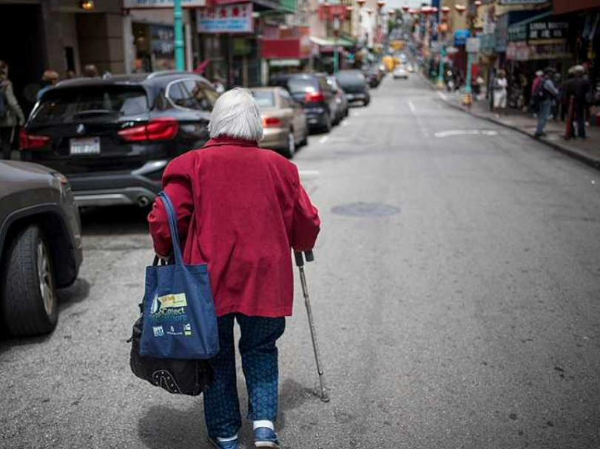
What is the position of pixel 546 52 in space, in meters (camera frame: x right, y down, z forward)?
(9.22, -6.48, 24.84)

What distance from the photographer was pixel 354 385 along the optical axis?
13.0ft

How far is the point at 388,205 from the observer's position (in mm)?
9107

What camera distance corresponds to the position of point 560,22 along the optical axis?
2343cm

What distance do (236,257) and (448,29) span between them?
68.2 meters

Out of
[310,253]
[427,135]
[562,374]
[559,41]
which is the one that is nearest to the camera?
[310,253]

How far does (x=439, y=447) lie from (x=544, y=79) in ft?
53.4

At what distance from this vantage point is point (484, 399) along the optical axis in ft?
12.4

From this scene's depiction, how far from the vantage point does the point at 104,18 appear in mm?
17763

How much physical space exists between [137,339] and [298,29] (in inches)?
1625

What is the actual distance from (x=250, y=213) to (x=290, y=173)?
0.28 m

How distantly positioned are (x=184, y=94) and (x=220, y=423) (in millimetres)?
5671

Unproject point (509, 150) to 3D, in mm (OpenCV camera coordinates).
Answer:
(4914, -1749, 15532)

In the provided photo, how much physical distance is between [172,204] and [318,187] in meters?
7.86

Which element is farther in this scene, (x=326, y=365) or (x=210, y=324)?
(x=326, y=365)

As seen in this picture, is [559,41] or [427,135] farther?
[559,41]

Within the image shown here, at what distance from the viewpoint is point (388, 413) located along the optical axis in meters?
3.63

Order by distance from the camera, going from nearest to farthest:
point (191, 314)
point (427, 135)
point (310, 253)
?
point (191, 314) < point (310, 253) < point (427, 135)

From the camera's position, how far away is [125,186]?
23.3 feet

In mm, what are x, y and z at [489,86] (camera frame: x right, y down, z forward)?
(9335, -6852, 32574)

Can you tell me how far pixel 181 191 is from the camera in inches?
113

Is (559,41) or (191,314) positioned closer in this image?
(191,314)

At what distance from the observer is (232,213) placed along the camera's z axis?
2856mm
